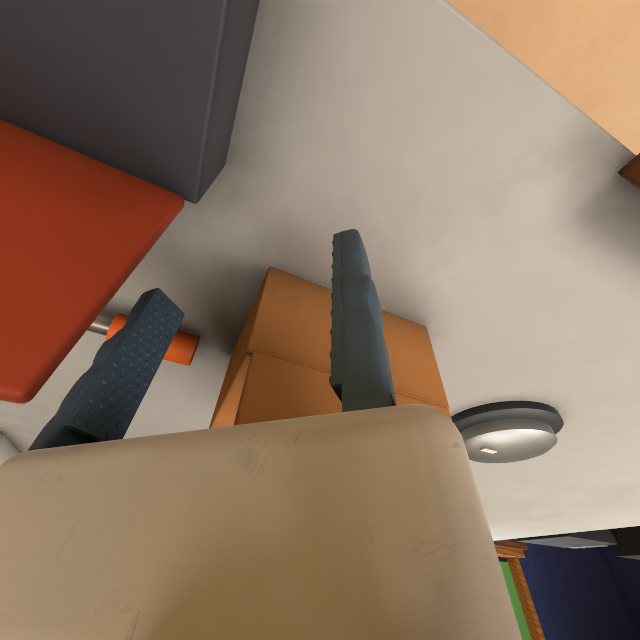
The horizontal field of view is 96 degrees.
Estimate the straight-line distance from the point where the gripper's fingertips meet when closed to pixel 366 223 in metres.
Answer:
0.070

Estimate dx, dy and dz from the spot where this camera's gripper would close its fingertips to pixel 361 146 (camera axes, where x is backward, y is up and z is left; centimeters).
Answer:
(-2.4, 6.4, -1.4)

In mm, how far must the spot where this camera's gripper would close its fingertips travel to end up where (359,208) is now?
66

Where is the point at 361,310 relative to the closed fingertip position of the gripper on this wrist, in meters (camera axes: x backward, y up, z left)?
(0.045, -0.028, -0.004)

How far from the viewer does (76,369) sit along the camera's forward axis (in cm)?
34.2

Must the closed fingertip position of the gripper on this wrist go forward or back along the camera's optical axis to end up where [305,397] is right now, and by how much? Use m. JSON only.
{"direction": "forward", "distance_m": 0.025}

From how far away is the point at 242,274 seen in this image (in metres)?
0.226

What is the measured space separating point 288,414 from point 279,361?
31 mm

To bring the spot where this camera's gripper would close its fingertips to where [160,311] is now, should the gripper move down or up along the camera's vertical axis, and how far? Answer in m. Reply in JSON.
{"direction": "down", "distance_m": 0.026}

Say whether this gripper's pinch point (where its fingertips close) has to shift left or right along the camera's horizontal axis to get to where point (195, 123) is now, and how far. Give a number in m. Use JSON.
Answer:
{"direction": "left", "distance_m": 0.056}

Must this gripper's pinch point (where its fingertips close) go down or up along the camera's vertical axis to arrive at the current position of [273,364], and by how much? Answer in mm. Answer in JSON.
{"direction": "down", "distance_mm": 56}

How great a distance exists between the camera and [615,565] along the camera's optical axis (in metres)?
3.247

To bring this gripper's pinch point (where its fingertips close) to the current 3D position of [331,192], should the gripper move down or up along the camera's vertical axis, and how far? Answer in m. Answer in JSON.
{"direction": "up", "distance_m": 0.048}

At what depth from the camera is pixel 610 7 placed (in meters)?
0.617

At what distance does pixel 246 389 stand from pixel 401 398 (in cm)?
10.2

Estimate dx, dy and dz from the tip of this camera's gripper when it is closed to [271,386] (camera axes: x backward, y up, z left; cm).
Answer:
(-2.1, -6.6, 3.5)

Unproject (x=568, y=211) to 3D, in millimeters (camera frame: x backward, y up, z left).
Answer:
(-179, 67, -155)

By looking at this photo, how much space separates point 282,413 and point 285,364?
2.9 centimetres

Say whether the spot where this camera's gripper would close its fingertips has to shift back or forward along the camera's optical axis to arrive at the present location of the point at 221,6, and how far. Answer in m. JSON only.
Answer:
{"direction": "back", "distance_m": 0.046}

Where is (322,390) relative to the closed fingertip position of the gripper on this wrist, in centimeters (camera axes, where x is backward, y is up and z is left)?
(-3.3, -7.1, 0.7)
